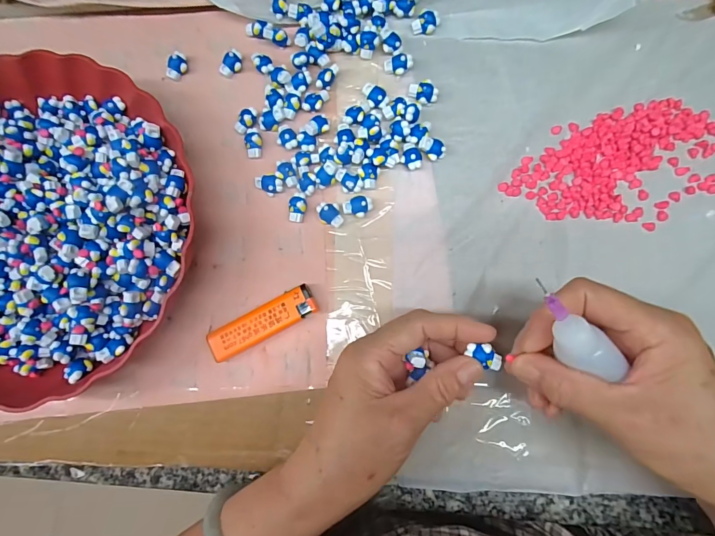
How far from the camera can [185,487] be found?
281mm

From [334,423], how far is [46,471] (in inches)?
10.02

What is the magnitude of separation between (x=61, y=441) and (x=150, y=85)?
0.29 metres

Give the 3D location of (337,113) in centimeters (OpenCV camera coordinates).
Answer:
(-1.6, -12.2, 30.2)

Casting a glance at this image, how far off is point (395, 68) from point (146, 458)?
349 millimetres

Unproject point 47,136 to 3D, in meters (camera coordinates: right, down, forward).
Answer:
(-0.229, -0.097, 0.283)

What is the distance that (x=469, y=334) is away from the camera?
22.4 centimetres

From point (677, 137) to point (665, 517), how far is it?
26.6 centimetres

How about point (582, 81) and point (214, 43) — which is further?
point (214, 43)

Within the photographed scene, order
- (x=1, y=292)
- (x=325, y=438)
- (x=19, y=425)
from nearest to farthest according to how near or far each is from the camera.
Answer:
(x=325, y=438) < (x=1, y=292) < (x=19, y=425)

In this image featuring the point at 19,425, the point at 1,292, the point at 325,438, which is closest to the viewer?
the point at 325,438

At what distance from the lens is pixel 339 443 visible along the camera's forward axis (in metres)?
0.20

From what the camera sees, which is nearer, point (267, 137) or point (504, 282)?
point (504, 282)

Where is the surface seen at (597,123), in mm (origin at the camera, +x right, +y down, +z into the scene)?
(178, -108, 285)

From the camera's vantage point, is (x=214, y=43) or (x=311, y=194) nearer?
(x=311, y=194)

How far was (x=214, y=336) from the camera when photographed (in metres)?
0.27

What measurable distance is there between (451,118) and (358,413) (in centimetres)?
22.5

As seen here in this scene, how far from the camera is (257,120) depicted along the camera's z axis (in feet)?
0.98

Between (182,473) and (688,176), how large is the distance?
427 mm

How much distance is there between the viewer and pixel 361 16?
0.30 metres

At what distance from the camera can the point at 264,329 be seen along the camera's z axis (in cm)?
27.1

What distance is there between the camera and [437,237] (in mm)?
283

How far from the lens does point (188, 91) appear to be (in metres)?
0.32
